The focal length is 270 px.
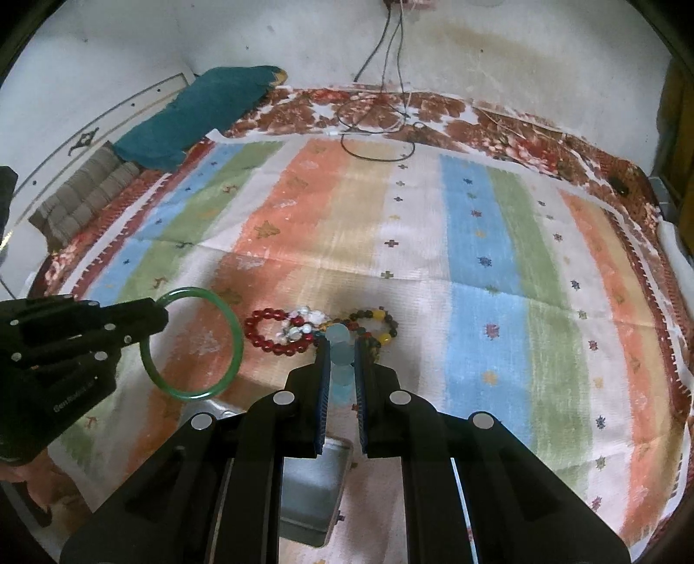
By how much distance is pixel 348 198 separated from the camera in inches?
17.36

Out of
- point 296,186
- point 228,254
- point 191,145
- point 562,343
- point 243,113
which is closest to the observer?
point 562,343

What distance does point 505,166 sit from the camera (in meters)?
0.54

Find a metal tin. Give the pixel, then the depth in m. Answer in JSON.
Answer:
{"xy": [312, 486], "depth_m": 0.190}

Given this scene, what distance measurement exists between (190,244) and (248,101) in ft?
2.19

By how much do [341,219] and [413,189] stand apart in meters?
0.16

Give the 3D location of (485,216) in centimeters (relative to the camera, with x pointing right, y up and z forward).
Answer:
(24.6, 11.9, 41.5)

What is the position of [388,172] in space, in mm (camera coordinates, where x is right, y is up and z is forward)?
(85, 221, 493)

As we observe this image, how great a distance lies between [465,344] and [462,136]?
62.0cm

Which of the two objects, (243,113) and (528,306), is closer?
(528,306)

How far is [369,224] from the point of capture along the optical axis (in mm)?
400

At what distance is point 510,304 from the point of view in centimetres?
30.4

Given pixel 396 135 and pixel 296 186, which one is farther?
pixel 396 135

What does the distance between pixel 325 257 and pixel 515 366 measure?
0.931 ft

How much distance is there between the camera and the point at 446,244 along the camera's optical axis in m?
0.37

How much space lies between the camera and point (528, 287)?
32.0cm

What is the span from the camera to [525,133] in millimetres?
604

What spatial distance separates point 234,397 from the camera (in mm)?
246
